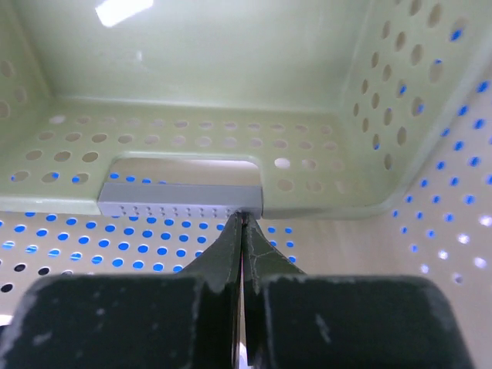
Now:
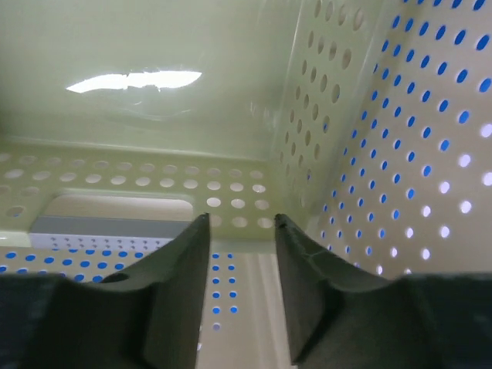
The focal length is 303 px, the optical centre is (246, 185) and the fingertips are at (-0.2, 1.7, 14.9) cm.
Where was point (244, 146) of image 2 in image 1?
[309, 97]
